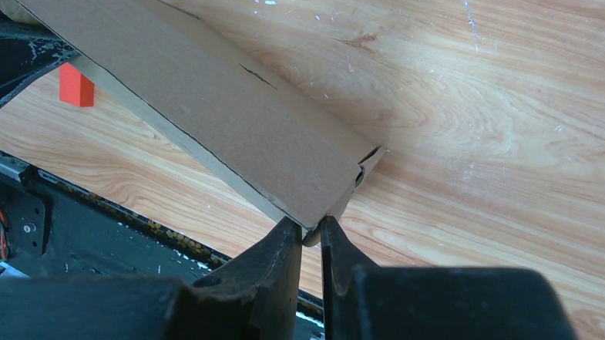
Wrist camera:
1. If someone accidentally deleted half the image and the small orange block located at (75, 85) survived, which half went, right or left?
right
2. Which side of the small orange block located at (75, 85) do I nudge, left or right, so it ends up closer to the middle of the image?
left
